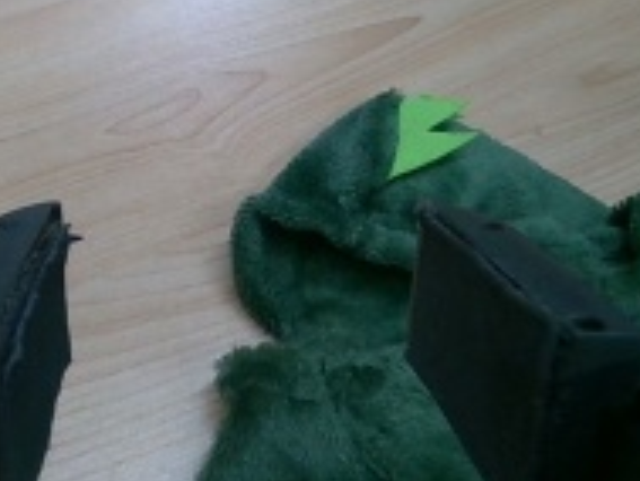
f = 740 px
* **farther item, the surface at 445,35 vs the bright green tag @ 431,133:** the surface at 445,35
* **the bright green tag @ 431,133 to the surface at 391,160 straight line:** 2 cm
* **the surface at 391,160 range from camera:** 22 cm
